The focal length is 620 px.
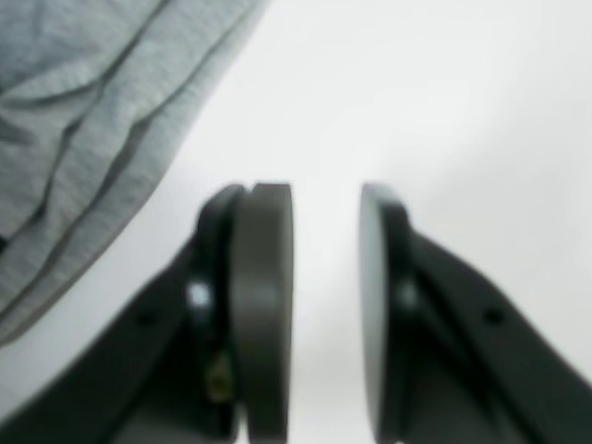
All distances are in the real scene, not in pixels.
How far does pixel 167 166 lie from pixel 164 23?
0.061 metres

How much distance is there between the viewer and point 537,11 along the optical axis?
26.4 cm

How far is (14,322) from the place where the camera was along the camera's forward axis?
224 mm

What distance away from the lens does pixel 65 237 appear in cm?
23.4

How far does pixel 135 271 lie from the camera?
0.230 m

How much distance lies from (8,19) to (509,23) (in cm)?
20.3

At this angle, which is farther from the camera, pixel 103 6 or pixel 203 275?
pixel 103 6

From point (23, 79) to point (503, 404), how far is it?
9.10 inches

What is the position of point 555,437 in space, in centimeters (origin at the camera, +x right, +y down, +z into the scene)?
(2.6, 2.2, 6.0)

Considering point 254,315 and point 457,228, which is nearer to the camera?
point 254,315

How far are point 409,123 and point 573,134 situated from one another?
0.065 meters

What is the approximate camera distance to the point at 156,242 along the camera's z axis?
0.234m

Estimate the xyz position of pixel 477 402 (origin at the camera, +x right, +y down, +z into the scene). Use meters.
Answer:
(0.022, 0.022, 0.073)

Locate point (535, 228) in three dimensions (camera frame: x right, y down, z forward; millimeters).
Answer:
(91, 3, 230)

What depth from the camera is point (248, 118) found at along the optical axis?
25.2 cm

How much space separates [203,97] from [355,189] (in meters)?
0.073

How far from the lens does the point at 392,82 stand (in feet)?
0.837

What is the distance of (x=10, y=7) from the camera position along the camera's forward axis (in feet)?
0.825

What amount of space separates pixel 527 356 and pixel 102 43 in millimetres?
218

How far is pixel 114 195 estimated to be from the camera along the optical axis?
241mm
